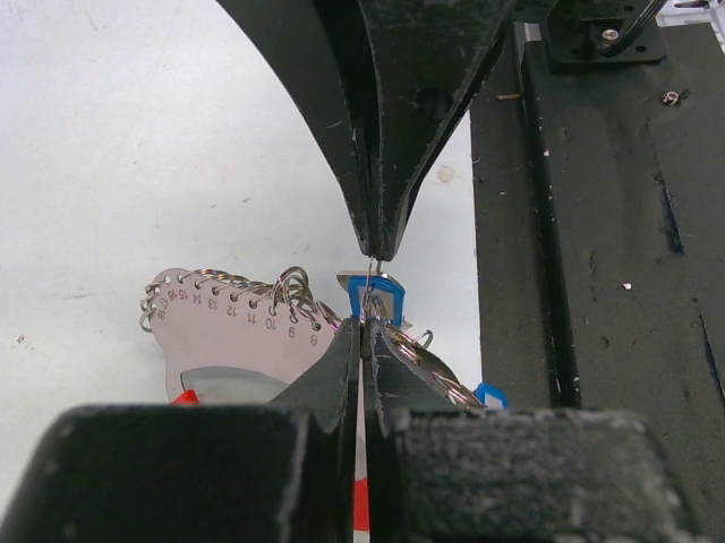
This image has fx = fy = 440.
**Is the spot at (x=410, y=252) nearer than 600 millimetres to the camera or not?**
yes

**Estimate how far from the lens the spot at (x=59, y=153) is. Measure in millimeters.**
It's 301 millimetres away.

**Report the depth value at the spot at (x=468, y=220). Measure in millimeters.**
Approximately 248 millimetres.

**Give me the difference in range between the spot at (x=474, y=163) and the spot at (x=672, y=309), the first being farther. Measure in millimeters.**
62 millimetres behind.

**What's the range from the camera to the spot at (x=625, y=28), in millimeters?**
Maybe 276 millimetres.

**Estimate the real-world distance between the spot at (x=468, y=220) and the spot at (x=672, y=309). Measure in millimeters.**
Roughly 109 millimetres.

